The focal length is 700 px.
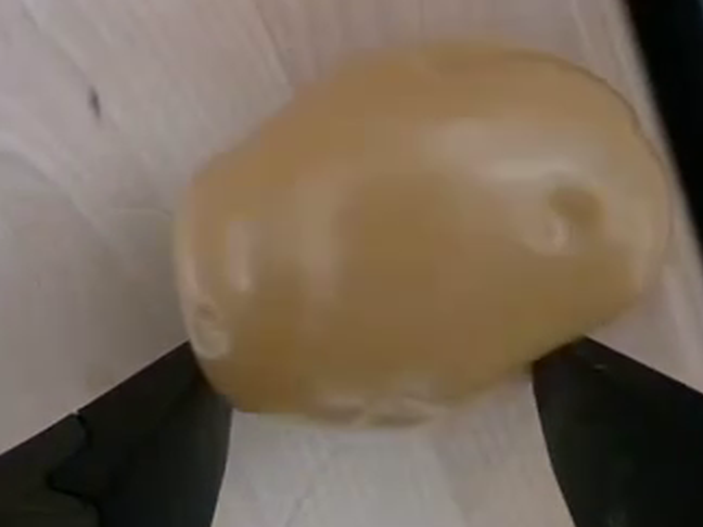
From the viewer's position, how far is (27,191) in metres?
0.078

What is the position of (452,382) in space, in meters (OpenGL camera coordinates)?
(0.013, -0.015, -0.091)

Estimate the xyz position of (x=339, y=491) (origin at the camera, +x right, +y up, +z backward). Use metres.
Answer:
(-0.002, -0.035, -0.109)

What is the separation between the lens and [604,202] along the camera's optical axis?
0.085 meters

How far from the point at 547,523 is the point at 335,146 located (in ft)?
0.221

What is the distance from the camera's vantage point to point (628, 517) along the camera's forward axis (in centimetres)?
7.7

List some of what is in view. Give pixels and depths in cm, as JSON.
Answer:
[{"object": "tan potato", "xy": [428, 230], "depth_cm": 8.3}]

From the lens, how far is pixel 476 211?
3.26 inches

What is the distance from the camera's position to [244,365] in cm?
8.6

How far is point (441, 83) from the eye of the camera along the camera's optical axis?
0.273 ft

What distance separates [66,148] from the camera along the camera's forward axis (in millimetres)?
79

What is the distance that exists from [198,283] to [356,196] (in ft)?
0.071

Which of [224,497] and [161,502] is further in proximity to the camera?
[224,497]

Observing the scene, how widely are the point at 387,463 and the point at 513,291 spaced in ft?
0.123

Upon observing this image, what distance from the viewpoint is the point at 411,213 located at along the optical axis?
0.271 ft

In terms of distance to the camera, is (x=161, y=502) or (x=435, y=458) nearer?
(x=161, y=502)

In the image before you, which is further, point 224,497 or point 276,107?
point 224,497
